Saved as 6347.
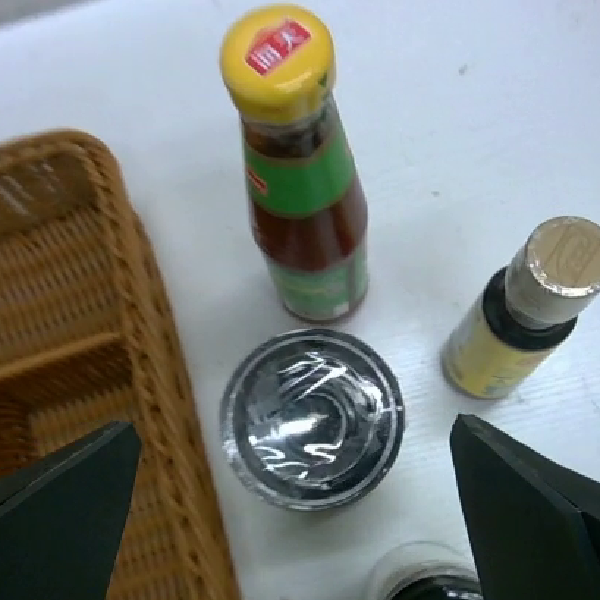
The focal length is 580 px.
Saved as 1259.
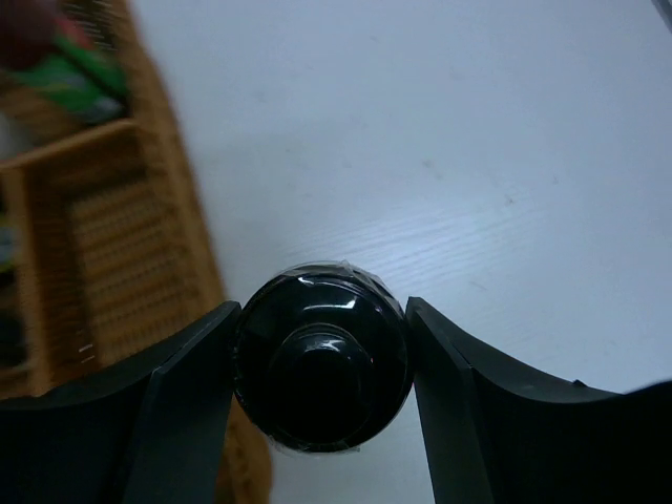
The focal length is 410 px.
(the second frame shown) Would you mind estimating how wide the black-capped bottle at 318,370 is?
Close to 4.8 cm.

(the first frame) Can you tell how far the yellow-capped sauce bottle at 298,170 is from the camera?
Its depth is about 19.3 cm.

